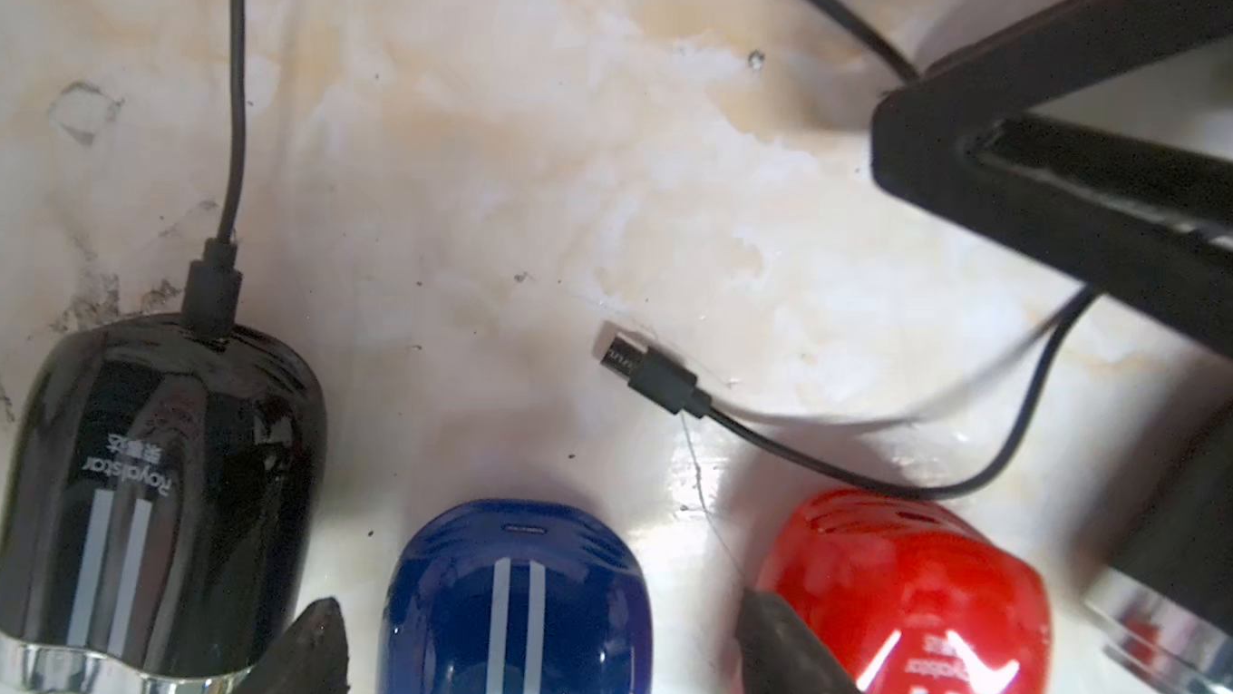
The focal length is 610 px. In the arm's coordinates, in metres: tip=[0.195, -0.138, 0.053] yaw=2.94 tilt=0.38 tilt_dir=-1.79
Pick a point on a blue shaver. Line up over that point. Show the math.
Blue shaver: at (512, 650)
Going straight down, the gripper lands at: (533, 586)
Offset right in the picture ≈ -0.003 m
Offset up in the picture ≈ -0.010 m
Picture right, in the arm's axes = (cos(yaw), sin(yaw)) = (cos(2.94), sin(2.94)) = (-0.980, 0.200)
Picture up, in the arm's axes = (-sin(yaw), cos(yaw)) = (-0.200, -0.980)
Move = offset right × picture right + offset up × picture up = -0.003 × (-0.980, 0.200) + (-0.010) × (-0.200, -0.980) = (0.005, 0.009) m
New position = tip + move = (0.195, -0.138) + (0.005, 0.009) = (0.200, -0.129) m
Distance to move = √(0.005² + 0.009²) = 0.010 m
Lined up before moving (within 0.02 m)? 0.010 < 0.02, so yes
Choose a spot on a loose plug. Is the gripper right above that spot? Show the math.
Loose plug: at (643, 374)
Going straight down, the gripper lands at: (533, 586)
Offset right in the picture ≈ 0.024 m
Offset up in the picture ≈ 0.031 m
Picture right, in the arm's axes = (cos(yaw), sin(yaw)) = (cos(2.94), sin(2.94)) = (-0.980, 0.200)
Picture up, in the arm's axes = (-sin(yaw), cos(yaw)) = (-0.200, -0.980)
Move = offset right × picture right + offset up × picture up = 0.024 × (-0.980, 0.200) + 0.031 × (-0.200, -0.980) = (-0.030, -0.026) m
New position = tip + move = (0.195, -0.138) + (-0.030, -0.026) = (0.165, -0.164) m
Distance to move = √((-0.030)² + (-0.026)²) = 0.040 m
Lined up (within 0.02 m)? 0.040 ≥ 0.02, so no
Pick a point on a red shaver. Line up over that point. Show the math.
Red shaver: at (901, 623)
Going straight down, the gripper lands at: (533, 586)
Offset right in the picture ≈ 0.068 m
Offset up in the picture ≈ -0.007 m
Picture right, in the arm's axes = (cos(yaw), sin(yaw)) = (cos(2.94), sin(2.94)) = (-0.980, 0.200)
Picture up, in the arm's axes = (-sin(yaw), cos(yaw)) = (-0.200, -0.980)
Move = offset right × picture right + offset up × picture up = 0.068 × (-0.980, 0.200) + (-0.007) × (-0.200, -0.980) = (-0.065, 0.020) m
New position = tip + move = (0.195, -0.138) + (-0.065, 0.020) = (0.130, -0.118) m
Distance to move = √((-0.065)² + 0.020²) = 0.068 m
Lined up before moving (within 0.02 m)? 0.068 ≥ 0.02, so no
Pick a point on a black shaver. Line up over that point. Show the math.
Black shaver: at (158, 487)
Going straight down, the gripper lands at: (533, 586)
Offset right in the picture ≈ -0.065 m
Offset up in the picture ≈ 0.018 m
Picture right, in the arm's axes = (cos(yaw), sin(yaw)) = (cos(2.94), sin(2.94)) = (-0.980, 0.200)
Picture up, in the arm's axes = (-sin(yaw), cos(yaw)) = (-0.200, -0.980)
Move = offset right × picture right + offset up × picture up = -0.065 × (-0.980, 0.200) + 0.018 × (-0.200, -0.980) = (0.060, -0.031) m
New position = tip + move = (0.195, -0.138) + (0.060, -0.031) = (0.255, -0.169) m
Distance to move = √(0.060² + (-0.031)²) = 0.068 m
Lined up before moving (within 0.02 m)? 0.068 ≥ 0.02, so no
